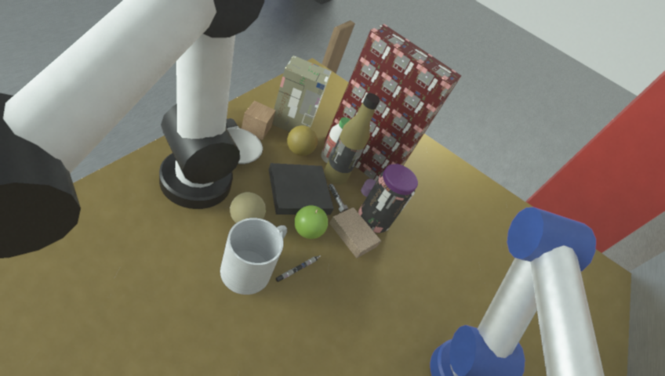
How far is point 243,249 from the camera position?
75.4 centimetres

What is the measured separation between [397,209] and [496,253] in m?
0.313

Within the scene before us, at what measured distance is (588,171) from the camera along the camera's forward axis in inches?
70.51

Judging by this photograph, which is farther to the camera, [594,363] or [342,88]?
[342,88]

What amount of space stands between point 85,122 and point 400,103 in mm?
601

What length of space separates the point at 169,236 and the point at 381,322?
41.5cm

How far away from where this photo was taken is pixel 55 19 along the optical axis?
2188mm

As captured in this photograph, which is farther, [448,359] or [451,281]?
[451,281]

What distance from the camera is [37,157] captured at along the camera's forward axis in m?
0.356

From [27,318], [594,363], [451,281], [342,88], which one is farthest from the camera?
[342,88]

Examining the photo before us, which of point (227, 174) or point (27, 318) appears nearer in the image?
point (27, 318)

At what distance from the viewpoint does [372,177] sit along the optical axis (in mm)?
991

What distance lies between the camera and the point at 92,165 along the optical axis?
1682 mm

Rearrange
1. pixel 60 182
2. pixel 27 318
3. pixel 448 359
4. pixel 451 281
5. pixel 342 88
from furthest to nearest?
1. pixel 342 88
2. pixel 451 281
3. pixel 448 359
4. pixel 27 318
5. pixel 60 182

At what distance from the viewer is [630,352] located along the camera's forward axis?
0.890 m

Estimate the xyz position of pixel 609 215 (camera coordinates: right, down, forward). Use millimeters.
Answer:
(1245, 121, 1838)

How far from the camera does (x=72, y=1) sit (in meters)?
2.332

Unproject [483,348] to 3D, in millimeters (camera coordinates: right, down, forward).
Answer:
(232, 248, 630)

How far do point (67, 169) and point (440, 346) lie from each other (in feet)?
2.094

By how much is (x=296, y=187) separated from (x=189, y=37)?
44.1 cm

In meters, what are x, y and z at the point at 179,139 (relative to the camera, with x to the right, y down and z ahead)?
(-0.258, -0.083, 0.694)

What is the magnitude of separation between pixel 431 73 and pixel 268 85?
1.617 ft

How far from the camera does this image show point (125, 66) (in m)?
0.416
